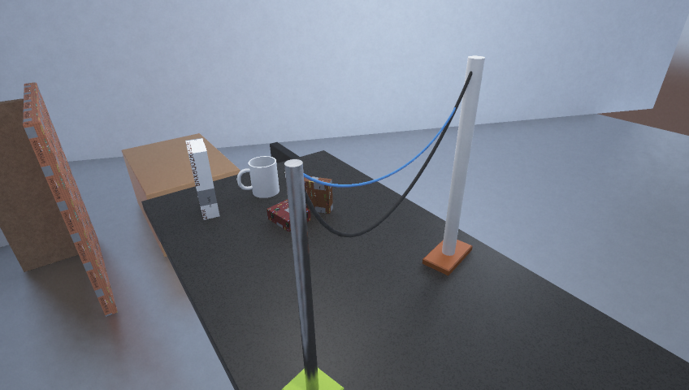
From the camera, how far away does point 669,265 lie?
2231mm

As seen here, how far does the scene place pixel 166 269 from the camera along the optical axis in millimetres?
2260

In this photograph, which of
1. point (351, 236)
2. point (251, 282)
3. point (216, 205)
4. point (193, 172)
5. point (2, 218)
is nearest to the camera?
point (351, 236)

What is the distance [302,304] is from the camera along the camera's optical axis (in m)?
0.467

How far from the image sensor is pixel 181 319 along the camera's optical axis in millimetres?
1928

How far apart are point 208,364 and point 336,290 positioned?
1.242 metres

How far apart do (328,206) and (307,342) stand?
505 millimetres

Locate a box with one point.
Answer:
(202,178)

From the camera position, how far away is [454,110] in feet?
2.065

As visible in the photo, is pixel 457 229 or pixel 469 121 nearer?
pixel 469 121

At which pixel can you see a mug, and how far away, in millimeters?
(262, 177), 1034 millimeters

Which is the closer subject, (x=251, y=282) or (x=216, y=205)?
(x=251, y=282)

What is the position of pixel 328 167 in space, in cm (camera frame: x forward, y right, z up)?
(122.4, -4.9, 8.5)

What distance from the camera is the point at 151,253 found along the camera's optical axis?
2387 millimetres

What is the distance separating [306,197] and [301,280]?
10.2 cm

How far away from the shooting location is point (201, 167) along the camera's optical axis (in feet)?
2.990

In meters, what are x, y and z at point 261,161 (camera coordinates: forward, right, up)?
(1.086, -0.230, 0.093)

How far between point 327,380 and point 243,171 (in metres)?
0.619

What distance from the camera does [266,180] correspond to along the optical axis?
3.414ft
